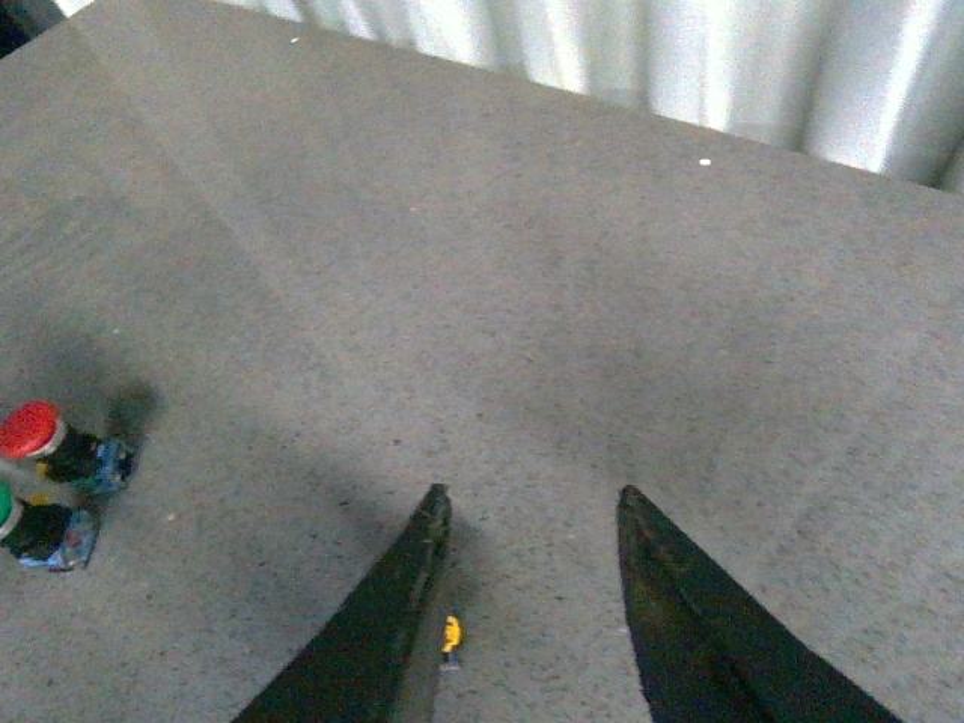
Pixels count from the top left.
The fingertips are 23.4 cm off the tabletop.
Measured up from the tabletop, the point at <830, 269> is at 0.0 cm.
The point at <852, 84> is 6.2 cm above the tabletop.
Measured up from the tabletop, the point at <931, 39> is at 9.6 cm.
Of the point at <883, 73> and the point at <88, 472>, the point at <88, 472> is lower.
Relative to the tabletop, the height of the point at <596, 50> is 3.4 cm.
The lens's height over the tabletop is 33.0 cm.
